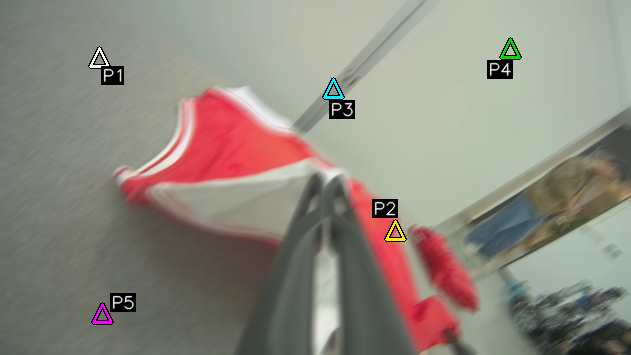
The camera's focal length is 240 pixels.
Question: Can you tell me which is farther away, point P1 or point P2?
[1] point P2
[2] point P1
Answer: [1]

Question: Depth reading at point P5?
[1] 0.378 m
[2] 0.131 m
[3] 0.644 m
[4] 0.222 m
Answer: [2]

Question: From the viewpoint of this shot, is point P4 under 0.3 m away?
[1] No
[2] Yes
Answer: [1]

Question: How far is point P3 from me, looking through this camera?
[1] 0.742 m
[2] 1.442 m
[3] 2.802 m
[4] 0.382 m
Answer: [1]

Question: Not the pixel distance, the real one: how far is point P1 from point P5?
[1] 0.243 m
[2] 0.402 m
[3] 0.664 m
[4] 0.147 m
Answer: [1]

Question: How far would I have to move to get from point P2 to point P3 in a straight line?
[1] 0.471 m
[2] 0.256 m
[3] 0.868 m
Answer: [1]

